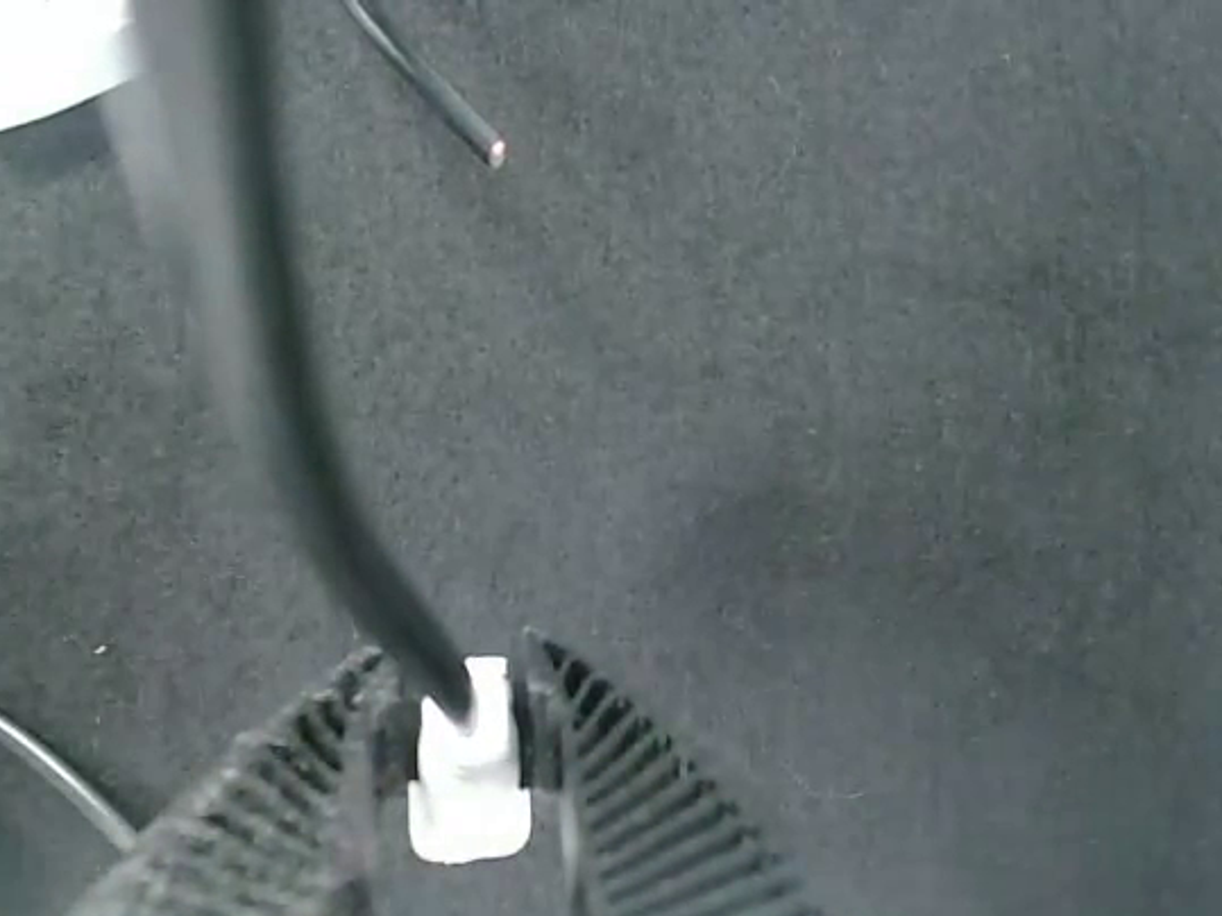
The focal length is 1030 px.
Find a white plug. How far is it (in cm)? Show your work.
Position in the image: (470, 806)
Edge pixels: (420, 768), (518, 752)
Apparent size = sqrt((518 - 420)^2 + (768 - 752)^2) = 99 px
Real size: about 1.2 cm
Distance from the camera = focal length * real size / apparent size = 1030 * 1.2 / 99 = 12.5 cm
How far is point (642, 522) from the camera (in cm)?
20.6
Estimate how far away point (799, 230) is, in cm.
21.0
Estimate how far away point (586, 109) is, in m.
0.210
